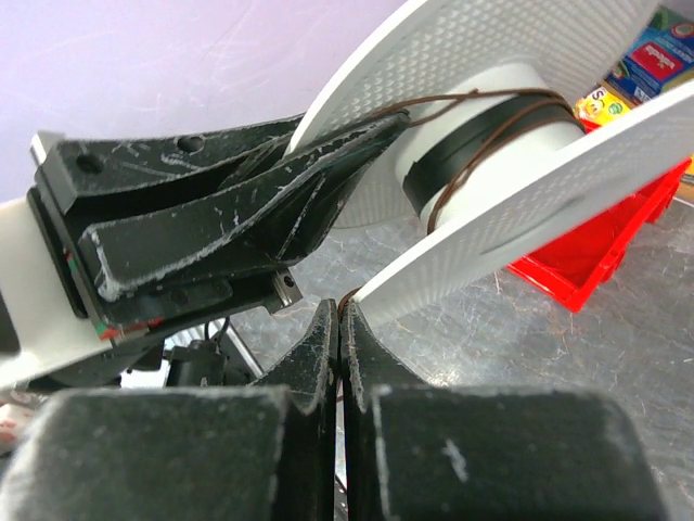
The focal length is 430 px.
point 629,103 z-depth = 52.6 centimetres
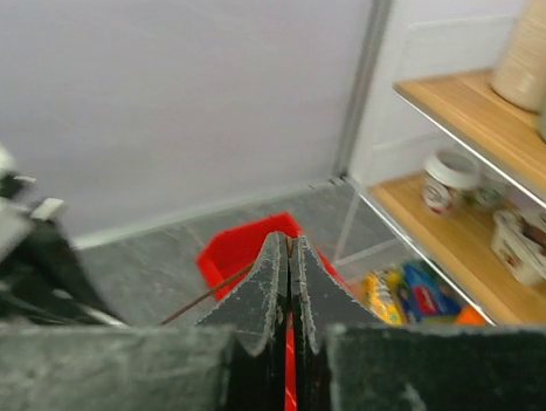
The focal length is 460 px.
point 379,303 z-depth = 74.2 centimetres
